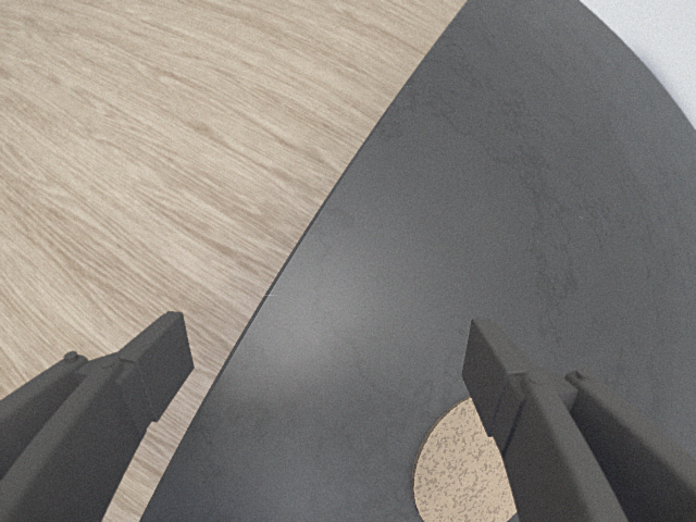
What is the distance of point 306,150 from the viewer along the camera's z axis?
3.584 feet

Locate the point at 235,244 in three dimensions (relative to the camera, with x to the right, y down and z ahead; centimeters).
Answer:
(-32.1, -4.8, 94.9)

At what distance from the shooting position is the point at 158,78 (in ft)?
3.379

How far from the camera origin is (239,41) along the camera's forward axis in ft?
3.825

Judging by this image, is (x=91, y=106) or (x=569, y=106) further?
(x=91, y=106)

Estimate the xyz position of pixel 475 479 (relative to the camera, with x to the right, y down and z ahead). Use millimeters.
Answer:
(76, 130, 168)

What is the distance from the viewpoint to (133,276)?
844 mm

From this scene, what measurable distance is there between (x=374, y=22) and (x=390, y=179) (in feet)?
5.344

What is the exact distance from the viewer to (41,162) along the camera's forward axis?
833 mm

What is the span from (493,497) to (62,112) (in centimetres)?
153.5

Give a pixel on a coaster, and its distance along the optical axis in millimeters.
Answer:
[460, 471], 167 millimeters

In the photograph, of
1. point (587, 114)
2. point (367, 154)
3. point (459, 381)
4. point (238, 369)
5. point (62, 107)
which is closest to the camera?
point (238, 369)

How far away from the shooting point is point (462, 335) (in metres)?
0.195

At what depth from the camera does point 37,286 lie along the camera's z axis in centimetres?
74.4

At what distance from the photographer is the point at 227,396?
154 millimetres

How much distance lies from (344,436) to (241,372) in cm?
6.2

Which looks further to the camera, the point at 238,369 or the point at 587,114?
the point at 587,114

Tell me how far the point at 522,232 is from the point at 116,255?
1.005m
